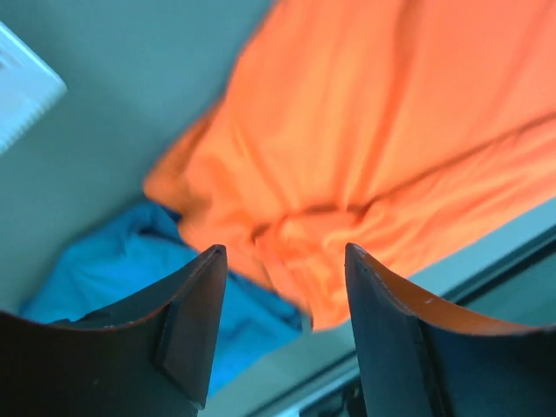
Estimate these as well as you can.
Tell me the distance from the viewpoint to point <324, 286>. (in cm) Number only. 36.0
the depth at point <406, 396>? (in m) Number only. 0.073
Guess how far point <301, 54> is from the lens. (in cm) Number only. 26.5
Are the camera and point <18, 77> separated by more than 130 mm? Yep
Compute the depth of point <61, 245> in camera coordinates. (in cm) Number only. 32.5
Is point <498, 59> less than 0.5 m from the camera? Yep
